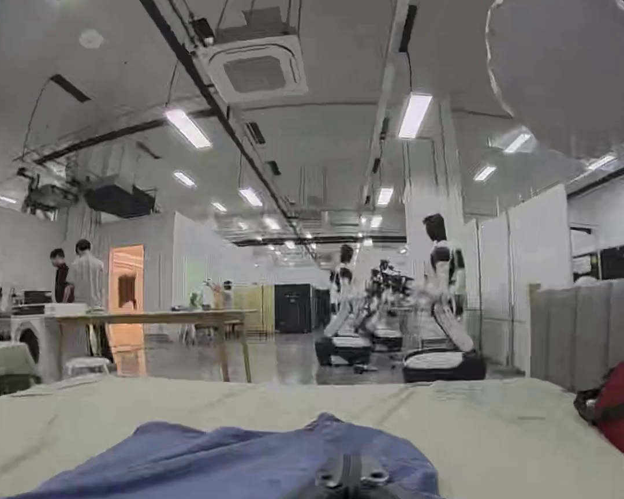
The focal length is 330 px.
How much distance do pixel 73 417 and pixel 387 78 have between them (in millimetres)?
5409

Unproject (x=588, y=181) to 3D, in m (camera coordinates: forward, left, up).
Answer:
(6.367, -6.910, 2.198)

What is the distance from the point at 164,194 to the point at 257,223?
108.45 inches

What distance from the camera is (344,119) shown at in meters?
7.341

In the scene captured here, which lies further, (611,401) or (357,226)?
(357,226)

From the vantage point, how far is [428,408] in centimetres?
79.3

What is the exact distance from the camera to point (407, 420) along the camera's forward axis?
0.709 meters

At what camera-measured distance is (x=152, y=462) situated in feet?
1.469

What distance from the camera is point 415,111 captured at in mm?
4289

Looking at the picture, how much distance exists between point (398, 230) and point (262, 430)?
8324mm

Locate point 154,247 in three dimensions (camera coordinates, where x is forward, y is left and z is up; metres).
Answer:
(7.282, 3.717, 0.180)

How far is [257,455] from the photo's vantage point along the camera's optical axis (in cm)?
51.9

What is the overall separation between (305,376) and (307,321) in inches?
181.91

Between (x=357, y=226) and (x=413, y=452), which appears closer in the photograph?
(x=413, y=452)

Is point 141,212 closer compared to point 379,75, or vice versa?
point 379,75

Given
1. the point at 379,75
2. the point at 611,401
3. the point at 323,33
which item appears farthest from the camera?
the point at 379,75

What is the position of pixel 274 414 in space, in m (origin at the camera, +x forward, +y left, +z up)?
(0.808, 0.112, -0.442)

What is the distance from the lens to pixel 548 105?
3.647 ft

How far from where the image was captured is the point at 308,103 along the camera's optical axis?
6.833 m

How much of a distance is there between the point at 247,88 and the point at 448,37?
11.515 ft

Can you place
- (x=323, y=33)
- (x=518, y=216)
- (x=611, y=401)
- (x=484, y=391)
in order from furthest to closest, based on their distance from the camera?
(x=323, y=33) → (x=518, y=216) → (x=484, y=391) → (x=611, y=401)

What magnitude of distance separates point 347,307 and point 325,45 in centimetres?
448.3

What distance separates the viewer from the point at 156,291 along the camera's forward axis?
707.3 cm
